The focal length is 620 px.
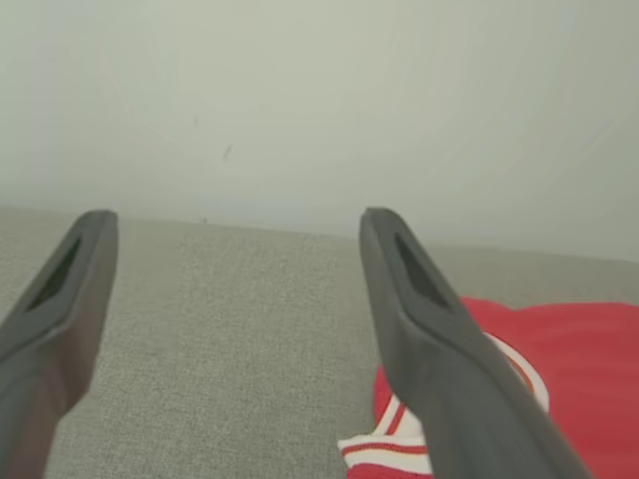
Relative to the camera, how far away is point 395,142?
60.4 cm

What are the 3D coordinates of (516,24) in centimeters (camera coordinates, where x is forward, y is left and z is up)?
(53.2, -17.0, 18.7)

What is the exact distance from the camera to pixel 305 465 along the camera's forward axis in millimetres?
319

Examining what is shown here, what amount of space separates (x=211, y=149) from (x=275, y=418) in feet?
1.151

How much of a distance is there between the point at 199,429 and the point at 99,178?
1.329ft

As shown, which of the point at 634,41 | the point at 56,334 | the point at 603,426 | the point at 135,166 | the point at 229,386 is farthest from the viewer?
the point at 135,166

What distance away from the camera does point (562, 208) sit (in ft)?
2.074

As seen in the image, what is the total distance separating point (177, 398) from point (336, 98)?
1.114ft

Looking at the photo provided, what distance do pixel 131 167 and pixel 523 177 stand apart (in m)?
0.401

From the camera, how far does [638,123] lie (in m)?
0.576

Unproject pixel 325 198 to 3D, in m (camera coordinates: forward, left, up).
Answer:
(0.645, -0.005, 0.043)

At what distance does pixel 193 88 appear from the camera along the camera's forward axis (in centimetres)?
58.4

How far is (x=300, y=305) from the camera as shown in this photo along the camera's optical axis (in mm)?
421

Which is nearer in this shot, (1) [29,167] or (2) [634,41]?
(2) [634,41]

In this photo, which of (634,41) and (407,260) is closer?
(407,260)

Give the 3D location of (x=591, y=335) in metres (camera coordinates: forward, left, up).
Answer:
(0.327, -0.134, -0.047)

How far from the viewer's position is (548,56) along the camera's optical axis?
54.6 cm

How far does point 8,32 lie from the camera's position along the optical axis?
1.844 feet

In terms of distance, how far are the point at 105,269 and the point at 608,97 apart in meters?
0.568

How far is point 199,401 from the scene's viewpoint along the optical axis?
34.2 cm

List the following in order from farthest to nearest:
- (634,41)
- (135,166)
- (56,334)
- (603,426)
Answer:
(135,166) → (634,41) → (603,426) → (56,334)

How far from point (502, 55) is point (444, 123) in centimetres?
8.1

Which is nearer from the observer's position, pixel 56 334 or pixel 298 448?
pixel 56 334
